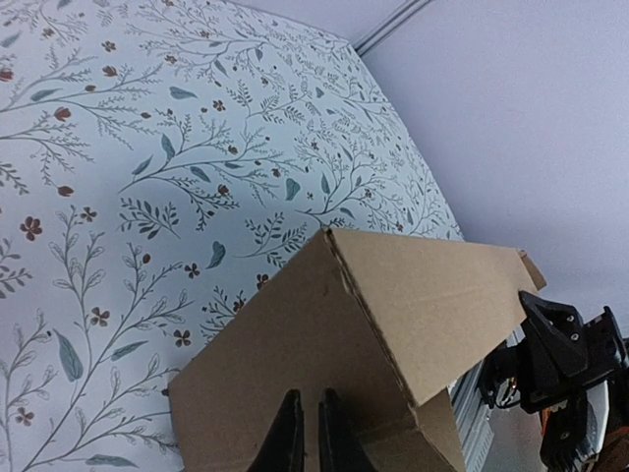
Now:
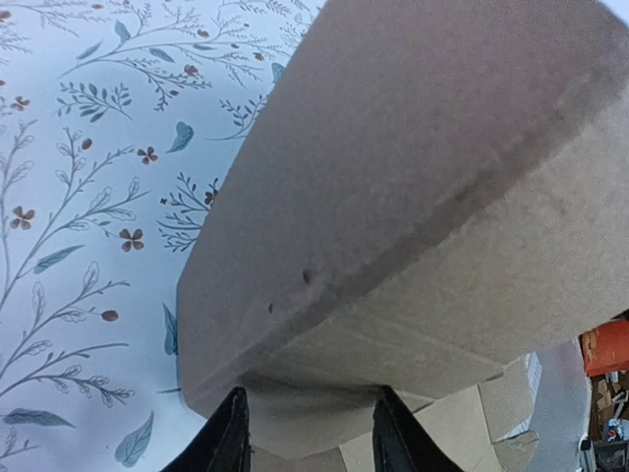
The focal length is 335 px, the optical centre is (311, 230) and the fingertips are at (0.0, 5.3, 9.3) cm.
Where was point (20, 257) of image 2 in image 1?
[100, 347]
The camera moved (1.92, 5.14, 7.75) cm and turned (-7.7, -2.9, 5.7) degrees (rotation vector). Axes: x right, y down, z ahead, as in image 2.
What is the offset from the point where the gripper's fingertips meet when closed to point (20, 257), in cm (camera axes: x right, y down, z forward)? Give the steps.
Same point in image 1: (100, 347)
Lens distortion: too large to triangulate
Estimated depth: about 12.0 cm
Right of the camera: about -14.2 cm
Down from the camera: about 1.3 cm
Offset = (right, down, depth) - fingertips = (-14.2, 1.3, 12.0) - (0.0, 5.3, 9.3) = (-14.2, -4.0, 2.7) cm
Between the fingers? no
